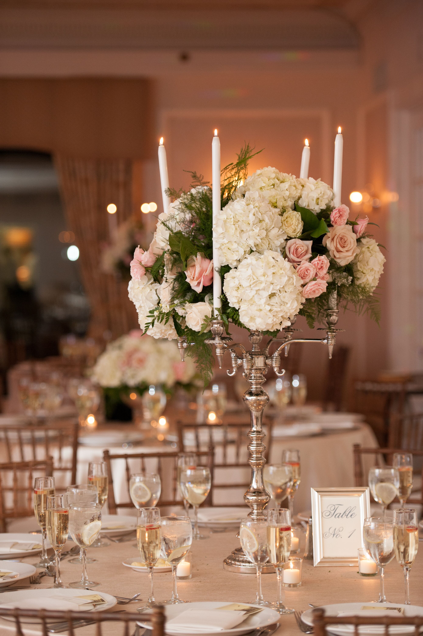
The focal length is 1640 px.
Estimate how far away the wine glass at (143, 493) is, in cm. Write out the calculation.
Edge pixels: (145, 473), (145, 507)
Actual size ≈ 9.2 cm
Size in the image = 507 − 473 = 34 px
Depth = focal length × actual size / size in the image = 1640 × 9.2 / 34 = 443.8 cm
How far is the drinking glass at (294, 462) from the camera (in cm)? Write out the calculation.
Edge pixels: (290, 449), (293, 525)
Actual size ≈ 21.4 cm
Size in the image = √((293 − 290)² + (525 − 449)²) = 76 px
Depth = focal length × actual size / size in the image = 1640 × 21.4 / 76 = 461.8 cm
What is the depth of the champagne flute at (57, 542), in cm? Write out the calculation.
Edge pixels: (57, 495), (57, 588)
Actual size ≈ 22.1 cm
Size in the image = 588 − 495 = 93 px
Depth = focal length × actual size / size in the image = 1640 × 22.1 / 93 = 389.7 cm
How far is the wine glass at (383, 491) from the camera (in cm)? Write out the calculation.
Edge pixels: (384, 467), (384, 516)
Actual size ≈ 13.2 cm
Size in the image = 516 − 467 = 49 px
Depth = focal length × actual size / size in the image = 1640 × 13.2 / 49 = 441.8 cm
